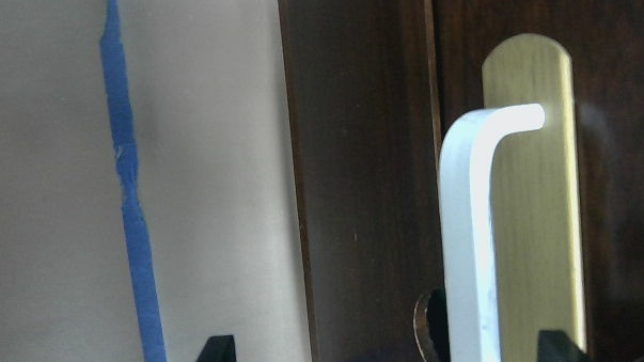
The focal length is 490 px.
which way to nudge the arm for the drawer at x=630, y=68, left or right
Right
